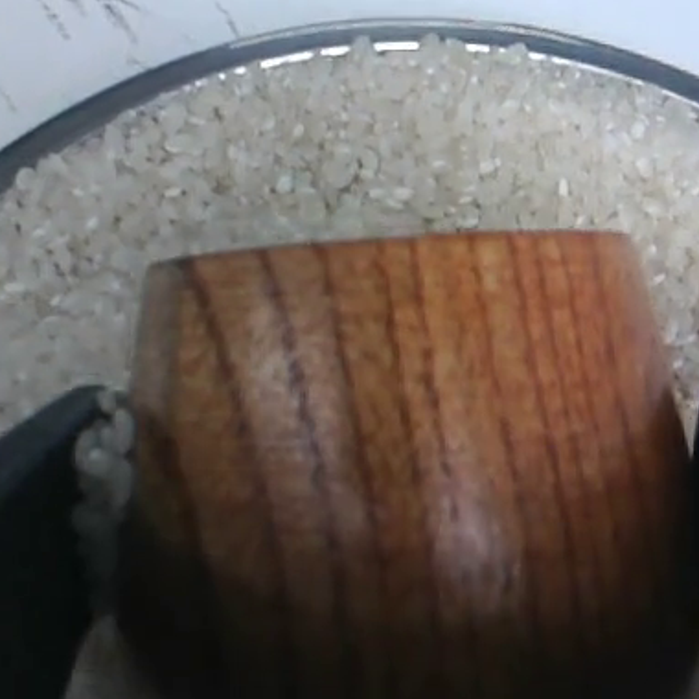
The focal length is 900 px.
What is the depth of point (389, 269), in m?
0.09
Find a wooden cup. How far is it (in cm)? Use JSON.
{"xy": [409, 512], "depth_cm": 8.3}
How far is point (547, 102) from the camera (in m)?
0.18
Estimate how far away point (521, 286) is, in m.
0.09
